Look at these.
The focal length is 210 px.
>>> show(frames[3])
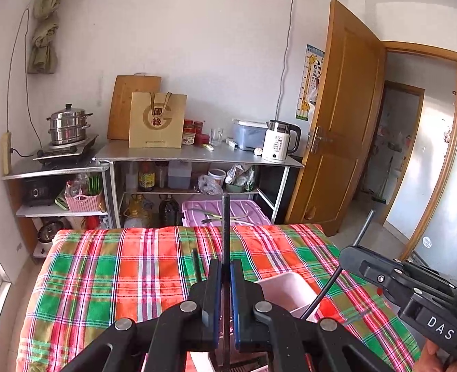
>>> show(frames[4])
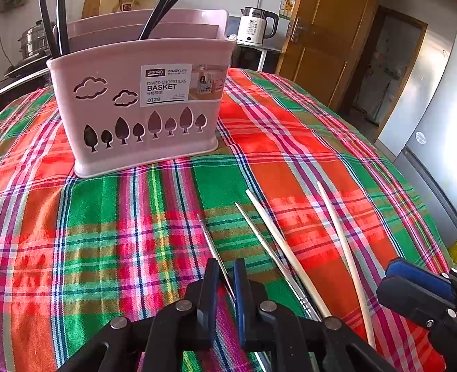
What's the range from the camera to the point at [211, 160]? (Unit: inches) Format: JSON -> {"answer_in": 7.6}
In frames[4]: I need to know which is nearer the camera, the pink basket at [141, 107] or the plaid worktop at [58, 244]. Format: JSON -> {"answer": "plaid worktop"}
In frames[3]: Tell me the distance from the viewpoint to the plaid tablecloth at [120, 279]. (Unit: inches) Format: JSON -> {"answer_in": 13.5}
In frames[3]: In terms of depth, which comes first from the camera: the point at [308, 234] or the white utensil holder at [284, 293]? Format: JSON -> {"answer": "white utensil holder at [284, 293]"}
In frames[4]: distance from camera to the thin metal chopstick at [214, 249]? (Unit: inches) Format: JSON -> {"answer_in": 5.2}
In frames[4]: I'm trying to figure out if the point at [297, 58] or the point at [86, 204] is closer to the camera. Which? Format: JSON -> {"answer": "point at [86, 204]"}
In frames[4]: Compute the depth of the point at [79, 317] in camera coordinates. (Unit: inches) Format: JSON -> {"answer_in": 3.2}
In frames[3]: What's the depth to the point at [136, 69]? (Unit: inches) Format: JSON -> {"answer_in": 45.2}
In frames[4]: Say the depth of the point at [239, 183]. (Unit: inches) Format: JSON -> {"answer_in": 7.1}
